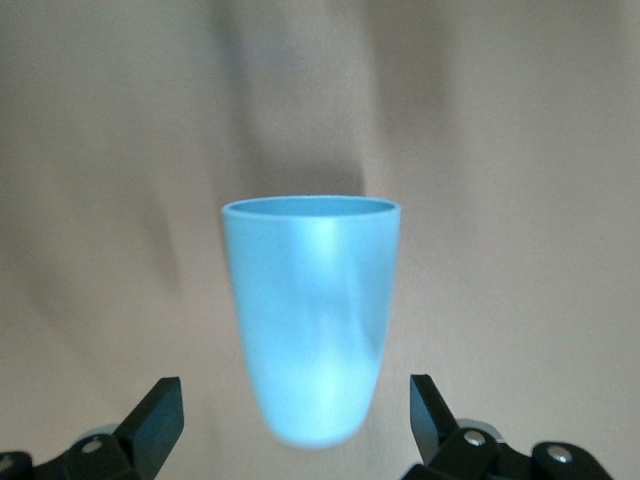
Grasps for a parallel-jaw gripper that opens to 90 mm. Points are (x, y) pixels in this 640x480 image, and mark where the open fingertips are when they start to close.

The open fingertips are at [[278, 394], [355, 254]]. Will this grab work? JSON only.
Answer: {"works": false, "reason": "too_narrow"}

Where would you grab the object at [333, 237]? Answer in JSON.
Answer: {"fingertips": [[223, 327], [404, 295]]}

